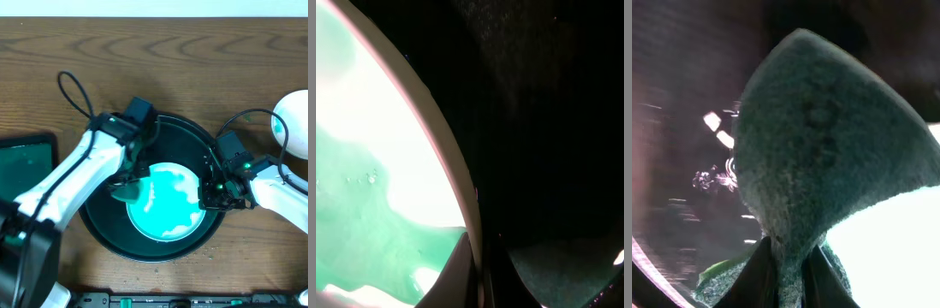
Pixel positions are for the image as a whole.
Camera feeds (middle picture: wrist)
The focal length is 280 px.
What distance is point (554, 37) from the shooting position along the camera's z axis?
0.07m

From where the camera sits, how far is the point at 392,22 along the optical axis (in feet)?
0.28

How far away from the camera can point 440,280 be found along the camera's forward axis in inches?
2.49

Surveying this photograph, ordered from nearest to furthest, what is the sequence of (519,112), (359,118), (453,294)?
(453,294)
(519,112)
(359,118)

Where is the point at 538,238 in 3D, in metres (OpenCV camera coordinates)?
(0.023, 0.029, 0.094)

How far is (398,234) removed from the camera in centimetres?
12.1

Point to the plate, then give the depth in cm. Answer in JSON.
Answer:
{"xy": [333, 146], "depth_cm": 11.6}

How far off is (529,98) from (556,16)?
0.02m

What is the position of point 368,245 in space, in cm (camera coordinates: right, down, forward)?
(-4.8, 4.3, 13.3)

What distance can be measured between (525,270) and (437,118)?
6.3 cm

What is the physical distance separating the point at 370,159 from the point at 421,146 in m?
0.03

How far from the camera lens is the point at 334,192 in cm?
12.8

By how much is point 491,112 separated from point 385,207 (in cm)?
6.5

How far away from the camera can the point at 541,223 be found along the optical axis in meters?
0.09

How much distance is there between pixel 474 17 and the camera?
7.4 cm

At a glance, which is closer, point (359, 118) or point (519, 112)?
point (519, 112)

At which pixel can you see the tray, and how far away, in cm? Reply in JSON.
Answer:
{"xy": [614, 128], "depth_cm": 7.1}

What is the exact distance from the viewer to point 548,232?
0.301 feet

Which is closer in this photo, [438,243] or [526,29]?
[526,29]
